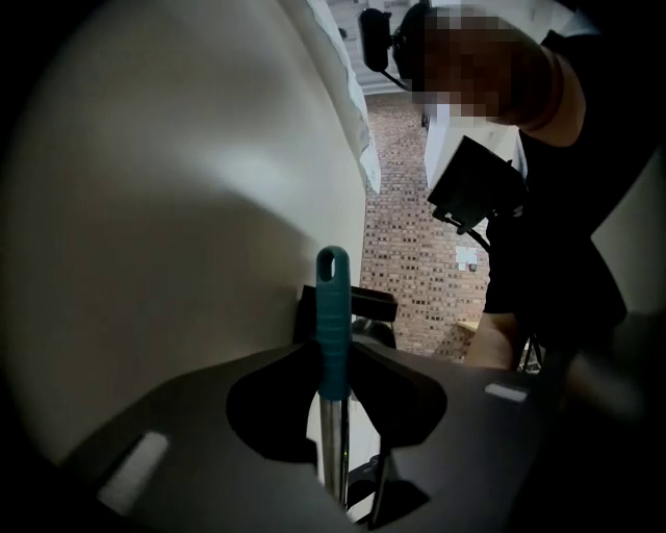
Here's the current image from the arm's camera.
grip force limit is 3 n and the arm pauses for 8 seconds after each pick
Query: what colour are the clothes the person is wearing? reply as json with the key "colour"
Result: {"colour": "black"}
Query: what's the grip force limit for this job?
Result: the grip force limit is 3 n.
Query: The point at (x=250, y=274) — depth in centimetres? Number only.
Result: 12.2
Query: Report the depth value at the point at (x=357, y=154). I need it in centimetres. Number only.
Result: 39.9
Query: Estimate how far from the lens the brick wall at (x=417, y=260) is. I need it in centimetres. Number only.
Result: 187.8
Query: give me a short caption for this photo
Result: gripper holding a utensil near a person
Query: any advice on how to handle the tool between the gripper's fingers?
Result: keep a steady, gentle grip on it so it doesn't twist or slip out.
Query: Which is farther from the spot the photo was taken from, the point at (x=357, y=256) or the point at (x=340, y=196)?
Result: point at (x=357, y=256)
